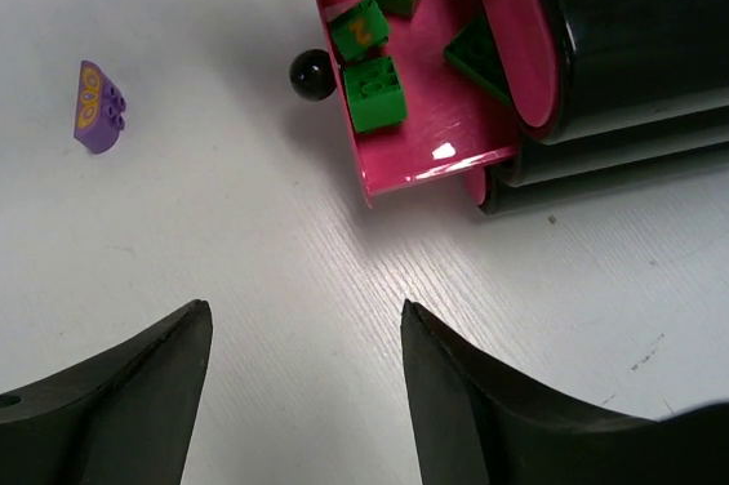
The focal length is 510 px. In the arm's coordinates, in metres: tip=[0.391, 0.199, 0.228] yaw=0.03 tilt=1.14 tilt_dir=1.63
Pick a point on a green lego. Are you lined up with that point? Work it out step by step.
Green lego: at (376, 102)
Going straight down, the gripper lands at: (336, 356)
Offset right in the image ≈ 0.026 m
Offset up in the image ≈ 0.135 m
Image right, in the arm's axes = (cos(yaw), sin(yaw)) = (cos(0.03), sin(0.03)) = (1.000, 0.030)
Image up, in the arm's axes = (-sin(yaw), cos(yaw)) = (-0.030, 1.000)
Move = offset right × image right + offset up × image up = 0.026 × (1.000, 0.030) + 0.135 × (-0.030, 1.000) = (0.022, 0.136) m
Target = tip + move = (0.391, 0.199) + (0.022, 0.136) = (0.413, 0.335) m
Distance to move = √(0.022² + 0.136²) = 0.138 m
Lined up (within 0.02 m)? 0.138 ≥ 0.02, so no
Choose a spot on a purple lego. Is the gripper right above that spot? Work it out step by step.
Purple lego: at (101, 105)
Going straight down, the gripper lands at: (336, 356)
Offset right in the image ≈ -0.175 m
Offset up in the image ≈ 0.180 m
Image right, in the arm's axes = (cos(yaw), sin(yaw)) = (cos(0.03), sin(0.03)) = (1.000, 0.030)
Image up, in the arm's axes = (-sin(yaw), cos(yaw)) = (-0.030, 1.000)
Move = offset right × image right + offset up × image up = -0.175 × (1.000, 0.030) + 0.180 × (-0.030, 1.000) = (-0.180, 0.175) m
Target = tip + move = (0.391, 0.199) + (-0.180, 0.175) = (0.211, 0.374) m
Distance to move = √((-0.180)² + 0.175²) = 0.251 m
Lined up (within 0.02 m)? 0.251 ≥ 0.02, so no
